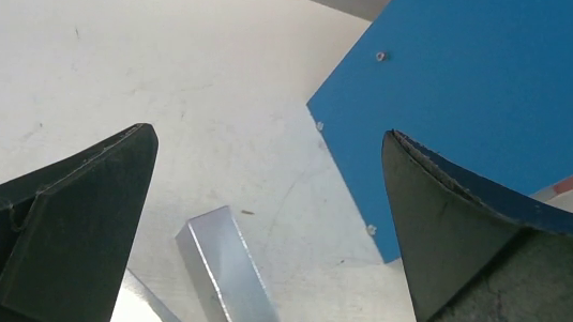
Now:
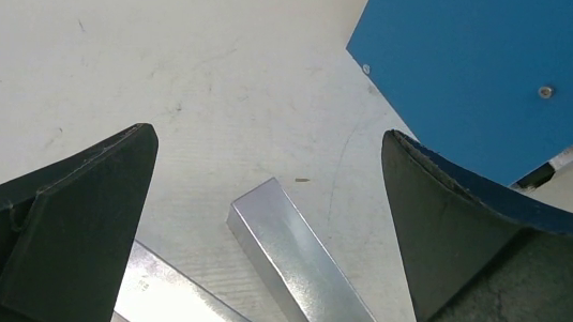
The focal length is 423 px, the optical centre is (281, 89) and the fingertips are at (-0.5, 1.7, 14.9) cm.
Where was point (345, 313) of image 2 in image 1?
out of view
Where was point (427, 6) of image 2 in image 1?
[381, 88]
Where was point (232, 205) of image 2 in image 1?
[187, 223]
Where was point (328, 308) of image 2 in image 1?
out of view
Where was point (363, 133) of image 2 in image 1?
[307, 181]
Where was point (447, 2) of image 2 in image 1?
[397, 89]
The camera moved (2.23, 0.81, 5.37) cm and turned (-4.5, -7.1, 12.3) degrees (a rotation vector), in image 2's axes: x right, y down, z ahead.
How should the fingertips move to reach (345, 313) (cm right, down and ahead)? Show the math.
In image 1: out of view, so can't triangulate
Depth by eye ≈ 25.9 cm
Right of the camera ≈ 4.0 cm
Down from the camera ≈ 13.9 cm
Offset = (right, down, depth) − fingertips = (4.0, 13.9, 25.9) − (-0.5, 1.7, 14.9) = (4.5, 12.2, 11.0) cm
Would closing now pinch that exact spot? no
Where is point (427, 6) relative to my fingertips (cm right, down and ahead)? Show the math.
In image 1: (381, 88)
Lens distortion: small
Without the rotation = (381, 88) rotated by (4.5, 7.1, -12.3) degrees = (432, 26)
Disparity in y = 26 − 6 = 20 px
Pixels from centre = 26 − 89 = -63 px
Depth = (focal length × move down − pixels from centre × move ahead) ÷ disparity = (423 × 0.81 − (-63) × 5.37) ÷ 20 = (342.63 − (-338.31)) ÷ 20 = 680.94 ÷ 20 = 34.0 cm
Right of the camera = (x − centre x) × depth ÷ focal length = (427 − 281) × 34.0 ÷ 423 = 11.7 cm
Down from the camera = (y − centre y) × depth ÷ focal length = (6 − 89) × 34.0 ÷ 423 = -6.7 cm
Offset = (right, down, depth) − fingertips = (11.7, -6.7, 34.0) − (-0.5, 1.7, 14.9) = (12.2, -8.4, 19.1) cm
Would closing now pinch that exact spot? no
